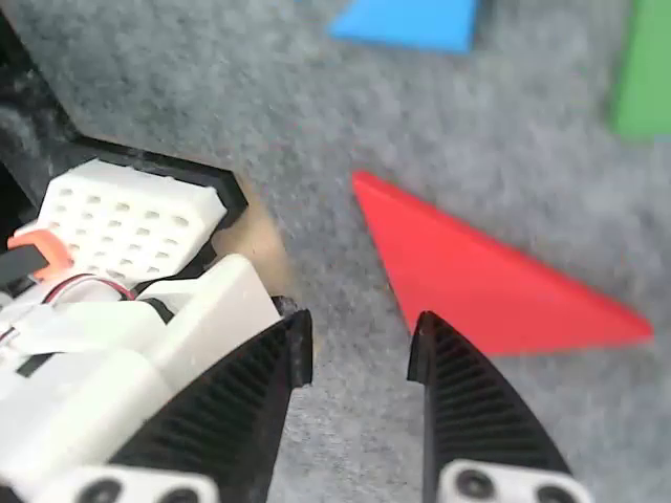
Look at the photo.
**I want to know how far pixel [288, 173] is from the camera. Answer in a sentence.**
It's 5.9 inches away.

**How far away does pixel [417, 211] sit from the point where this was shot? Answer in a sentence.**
The camera is 5.6 inches from pixel [417, 211].

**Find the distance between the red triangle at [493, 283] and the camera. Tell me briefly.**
5.8 inches or so.

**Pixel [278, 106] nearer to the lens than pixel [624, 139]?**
No.

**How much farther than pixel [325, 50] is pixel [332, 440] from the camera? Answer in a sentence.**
Pixel [332, 440] sits 3.5 inches further back.

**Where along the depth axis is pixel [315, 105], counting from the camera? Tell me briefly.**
Roughly 5.3 inches.

